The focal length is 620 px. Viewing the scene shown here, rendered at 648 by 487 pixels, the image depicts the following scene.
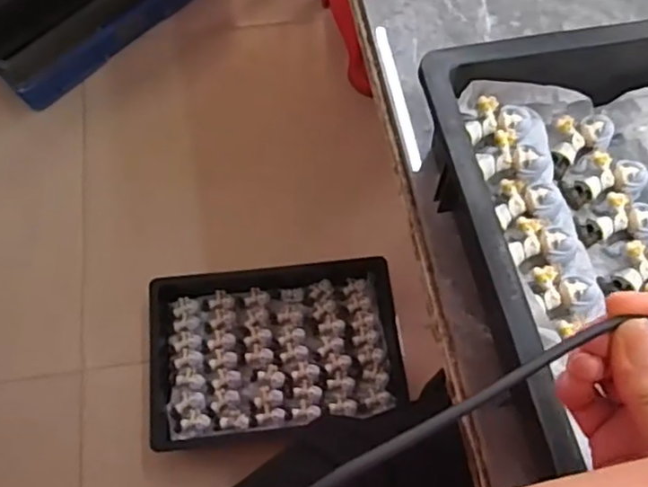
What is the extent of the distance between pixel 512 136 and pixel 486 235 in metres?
0.102

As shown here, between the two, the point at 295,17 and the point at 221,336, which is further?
the point at 295,17

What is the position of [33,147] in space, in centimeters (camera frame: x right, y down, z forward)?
(-72.3, -23.8, 155.3)

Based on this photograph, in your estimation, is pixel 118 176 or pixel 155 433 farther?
pixel 118 176

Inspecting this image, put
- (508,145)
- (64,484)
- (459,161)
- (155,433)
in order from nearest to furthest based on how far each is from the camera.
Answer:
1. (459,161)
2. (508,145)
3. (155,433)
4. (64,484)

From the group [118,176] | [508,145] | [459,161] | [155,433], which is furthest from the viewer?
[118,176]

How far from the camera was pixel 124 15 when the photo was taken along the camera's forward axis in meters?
1.526

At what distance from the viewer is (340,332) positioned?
1179mm

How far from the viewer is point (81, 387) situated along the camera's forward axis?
1.261 meters

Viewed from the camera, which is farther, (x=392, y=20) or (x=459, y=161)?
(x=392, y=20)

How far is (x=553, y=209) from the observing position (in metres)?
0.432

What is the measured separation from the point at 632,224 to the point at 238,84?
1.176 metres

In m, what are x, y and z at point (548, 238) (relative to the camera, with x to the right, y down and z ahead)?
(0.151, -0.003, 0.420)

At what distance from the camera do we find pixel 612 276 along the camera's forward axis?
45.3 cm

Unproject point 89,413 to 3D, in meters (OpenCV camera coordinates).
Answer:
(-0.475, 0.344, 1.262)

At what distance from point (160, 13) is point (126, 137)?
34.9 centimetres

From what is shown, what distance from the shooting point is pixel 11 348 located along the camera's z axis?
1.560 meters

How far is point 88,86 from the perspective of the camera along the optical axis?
1562 millimetres

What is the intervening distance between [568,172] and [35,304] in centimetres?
144.0

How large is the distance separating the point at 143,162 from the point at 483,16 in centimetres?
108.1

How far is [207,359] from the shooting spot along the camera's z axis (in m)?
1.172

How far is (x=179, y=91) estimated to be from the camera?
152.3 cm

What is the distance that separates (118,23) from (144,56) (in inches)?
3.71
